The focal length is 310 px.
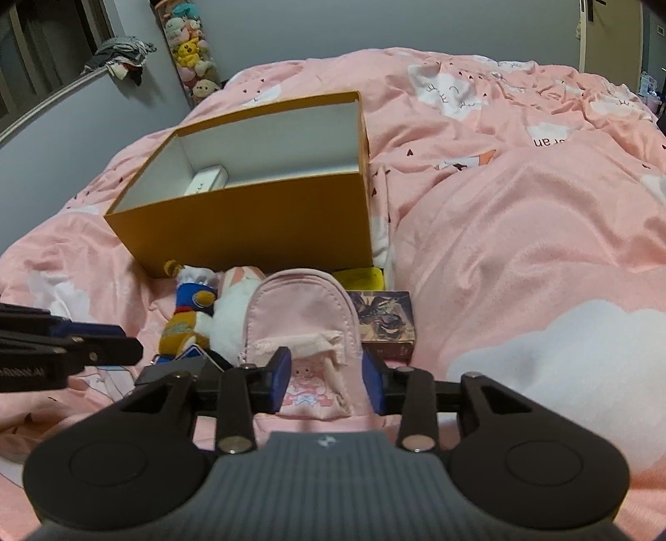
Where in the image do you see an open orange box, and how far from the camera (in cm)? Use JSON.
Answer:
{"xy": [250, 225], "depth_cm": 29.1}

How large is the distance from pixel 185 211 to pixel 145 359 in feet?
0.52

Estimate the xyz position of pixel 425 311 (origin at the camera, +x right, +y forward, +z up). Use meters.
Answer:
(0.074, 0.230, -0.024)

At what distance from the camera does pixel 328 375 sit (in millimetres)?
193

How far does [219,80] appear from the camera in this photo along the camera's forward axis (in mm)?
1830

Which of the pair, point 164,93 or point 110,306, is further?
point 164,93

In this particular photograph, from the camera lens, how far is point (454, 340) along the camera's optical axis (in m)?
0.19

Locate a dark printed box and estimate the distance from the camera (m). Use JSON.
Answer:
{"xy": [385, 323], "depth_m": 0.240}

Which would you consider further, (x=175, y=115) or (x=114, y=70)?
(x=175, y=115)

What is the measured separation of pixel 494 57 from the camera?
1.35m

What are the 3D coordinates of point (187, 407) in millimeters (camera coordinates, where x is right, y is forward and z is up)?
(-36, 70, -33)

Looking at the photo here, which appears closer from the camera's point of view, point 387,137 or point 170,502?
point 170,502

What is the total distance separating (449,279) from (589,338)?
0.386 ft

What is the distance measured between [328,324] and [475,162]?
1.048 ft

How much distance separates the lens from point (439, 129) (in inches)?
17.63

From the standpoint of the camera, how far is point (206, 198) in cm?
26.7

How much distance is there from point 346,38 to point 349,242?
6.317ft

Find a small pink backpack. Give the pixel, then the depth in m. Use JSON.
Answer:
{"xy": [304, 325], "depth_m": 0.202}

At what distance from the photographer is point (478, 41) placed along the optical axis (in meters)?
1.30

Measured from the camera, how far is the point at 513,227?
199mm

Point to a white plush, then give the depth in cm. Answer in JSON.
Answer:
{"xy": [229, 312], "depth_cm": 24.9}
